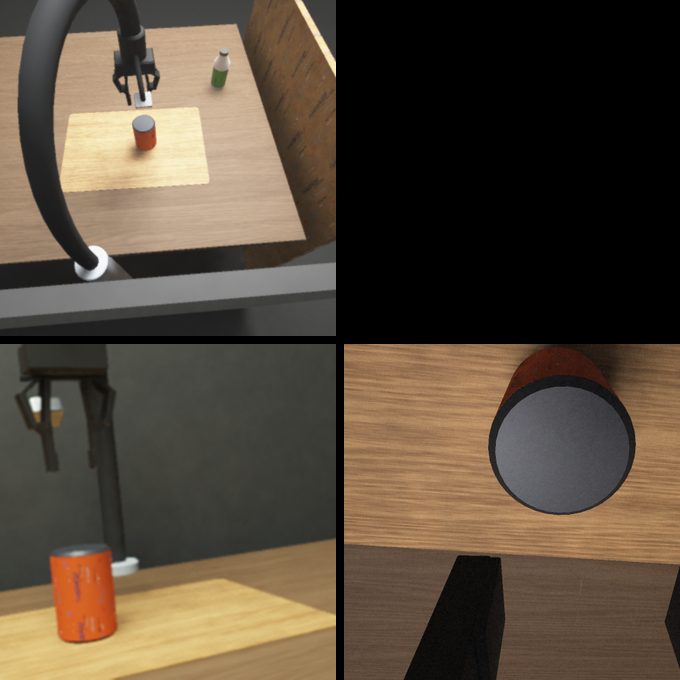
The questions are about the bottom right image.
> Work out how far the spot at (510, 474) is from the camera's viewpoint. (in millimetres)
Approximately 182 millimetres.
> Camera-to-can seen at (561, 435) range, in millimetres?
I'd estimate 169 millimetres.
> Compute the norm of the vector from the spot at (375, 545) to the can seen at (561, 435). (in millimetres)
My estimate is 248 millimetres.
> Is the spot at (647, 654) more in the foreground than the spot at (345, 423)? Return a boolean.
false
